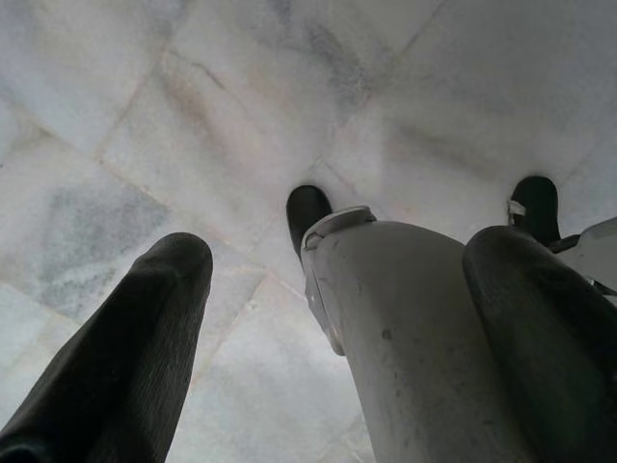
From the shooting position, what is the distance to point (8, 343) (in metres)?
0.606

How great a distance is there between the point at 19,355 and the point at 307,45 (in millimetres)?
641

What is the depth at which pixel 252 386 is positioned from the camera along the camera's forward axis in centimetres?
61.7

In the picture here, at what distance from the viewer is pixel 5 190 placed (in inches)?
22.38

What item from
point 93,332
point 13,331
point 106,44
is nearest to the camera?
point 93,332

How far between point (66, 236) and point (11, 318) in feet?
0.527

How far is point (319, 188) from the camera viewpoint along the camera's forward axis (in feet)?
1.877

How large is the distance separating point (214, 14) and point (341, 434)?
0.658m

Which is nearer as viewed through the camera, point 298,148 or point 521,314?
point 521,314

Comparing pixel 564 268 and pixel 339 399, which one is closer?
pixel 564 268

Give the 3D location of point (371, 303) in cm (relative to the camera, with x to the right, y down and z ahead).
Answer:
(2.0, 2.4, 12.9)

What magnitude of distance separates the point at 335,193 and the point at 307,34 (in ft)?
0.734

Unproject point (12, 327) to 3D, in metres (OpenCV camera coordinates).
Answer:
(-0.462, 0.149, 0.602)

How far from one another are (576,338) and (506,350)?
18 millimetres

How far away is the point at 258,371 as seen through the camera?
24.15 inches

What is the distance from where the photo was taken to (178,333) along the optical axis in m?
0.074

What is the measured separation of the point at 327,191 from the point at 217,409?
0.387m

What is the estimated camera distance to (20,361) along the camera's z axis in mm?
611

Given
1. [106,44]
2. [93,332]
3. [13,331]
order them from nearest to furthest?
[93,332] < [106,44] < [13,331]

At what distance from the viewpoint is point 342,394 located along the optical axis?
2.030 feet

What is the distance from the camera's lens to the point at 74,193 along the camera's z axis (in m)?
0.570

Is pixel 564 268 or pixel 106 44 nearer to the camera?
pixel 564 268

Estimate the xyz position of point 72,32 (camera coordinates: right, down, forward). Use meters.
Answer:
(-0.329, -0.274, 0.537)
